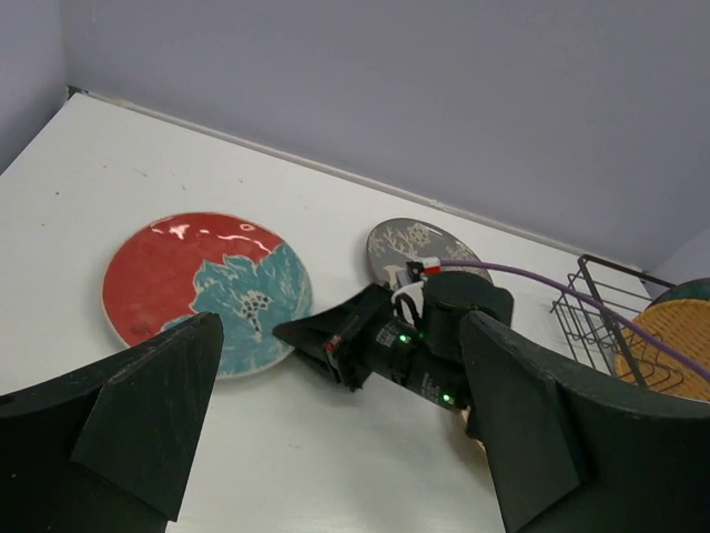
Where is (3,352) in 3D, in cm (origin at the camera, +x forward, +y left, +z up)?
(36.3, 30.0, -6.7)

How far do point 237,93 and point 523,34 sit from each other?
0.421 m

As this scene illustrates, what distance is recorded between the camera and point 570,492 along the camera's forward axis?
0.076m

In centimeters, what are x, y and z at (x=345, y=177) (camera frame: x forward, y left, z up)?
(74.5, 2.2, 16.4)

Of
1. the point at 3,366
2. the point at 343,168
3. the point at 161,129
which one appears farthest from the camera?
the point at 343,168

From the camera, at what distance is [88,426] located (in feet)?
0.252

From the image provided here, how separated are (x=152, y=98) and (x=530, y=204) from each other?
680mm

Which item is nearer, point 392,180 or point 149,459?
point 149,459

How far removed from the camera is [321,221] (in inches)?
24.97

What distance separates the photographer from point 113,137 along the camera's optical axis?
1.903ft

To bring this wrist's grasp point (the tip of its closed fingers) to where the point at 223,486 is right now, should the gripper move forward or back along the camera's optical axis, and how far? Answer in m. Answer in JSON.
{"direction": "forward", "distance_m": 0.213}

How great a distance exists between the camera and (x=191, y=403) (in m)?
0.123

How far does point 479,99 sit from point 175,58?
0.454 m

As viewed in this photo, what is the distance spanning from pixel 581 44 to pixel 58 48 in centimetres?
72.7

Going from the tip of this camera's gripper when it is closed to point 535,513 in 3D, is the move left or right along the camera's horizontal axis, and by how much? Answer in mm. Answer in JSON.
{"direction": "right", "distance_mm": 44}

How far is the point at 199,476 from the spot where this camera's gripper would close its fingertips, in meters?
0.290

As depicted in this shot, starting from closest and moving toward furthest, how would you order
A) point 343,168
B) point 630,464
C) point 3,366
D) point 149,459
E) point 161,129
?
point 630,464 < point 149,459 < point 3,366 < point 161,129 < point 343,168

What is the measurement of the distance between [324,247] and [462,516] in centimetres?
36.0

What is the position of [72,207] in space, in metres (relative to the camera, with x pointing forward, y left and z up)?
(0.482, 0.320, 0.074)

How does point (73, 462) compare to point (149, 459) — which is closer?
point (73, 462)

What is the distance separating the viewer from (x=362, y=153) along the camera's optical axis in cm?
73.6

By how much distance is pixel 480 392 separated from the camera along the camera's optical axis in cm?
13.1

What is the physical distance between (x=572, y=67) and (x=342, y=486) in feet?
2.124

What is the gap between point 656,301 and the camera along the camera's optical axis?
0.666m

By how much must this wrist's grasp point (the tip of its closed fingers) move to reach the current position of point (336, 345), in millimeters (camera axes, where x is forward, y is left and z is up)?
(247, 14, -50)

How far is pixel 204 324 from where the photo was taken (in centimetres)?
13.5

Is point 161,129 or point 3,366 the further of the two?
point 161,129
